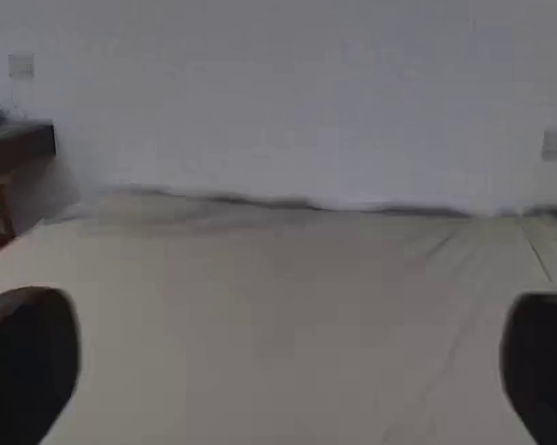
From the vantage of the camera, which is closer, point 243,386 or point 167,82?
point 243,386

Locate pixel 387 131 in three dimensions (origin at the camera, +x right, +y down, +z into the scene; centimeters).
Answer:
(36.3, -29.1, 122.7)

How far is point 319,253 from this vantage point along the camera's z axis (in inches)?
42.11

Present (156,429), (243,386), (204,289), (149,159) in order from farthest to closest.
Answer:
1. (149,159)
2. (204,289)
3. (243,386)
4. (156,429)

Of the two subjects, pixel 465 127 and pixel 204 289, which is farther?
pixel 465 127

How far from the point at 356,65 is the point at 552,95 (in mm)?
716

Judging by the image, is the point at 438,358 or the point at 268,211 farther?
the point at 268,211

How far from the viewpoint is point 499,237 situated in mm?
1087

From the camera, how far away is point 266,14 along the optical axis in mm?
1125

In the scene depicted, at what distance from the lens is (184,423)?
1.848 feet

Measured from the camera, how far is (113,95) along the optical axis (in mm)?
1342

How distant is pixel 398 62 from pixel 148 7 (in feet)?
2.959

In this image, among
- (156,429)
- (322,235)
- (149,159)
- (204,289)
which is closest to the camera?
(156,429)

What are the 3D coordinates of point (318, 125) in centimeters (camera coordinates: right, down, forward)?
(13.2, -32.2, 125.7)

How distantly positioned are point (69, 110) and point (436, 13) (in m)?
1.444

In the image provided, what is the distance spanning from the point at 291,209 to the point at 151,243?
19.23 inches

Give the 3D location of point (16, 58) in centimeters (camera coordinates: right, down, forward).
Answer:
(-118.1, -63.3, 135.6)

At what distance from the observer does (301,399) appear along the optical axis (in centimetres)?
62.2

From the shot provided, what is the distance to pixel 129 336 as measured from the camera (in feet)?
2.430

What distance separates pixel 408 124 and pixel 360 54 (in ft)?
0.925

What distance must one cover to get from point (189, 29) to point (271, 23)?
0.293 metres

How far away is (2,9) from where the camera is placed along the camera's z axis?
1.271 meters

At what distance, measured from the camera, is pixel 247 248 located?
3.585 feet
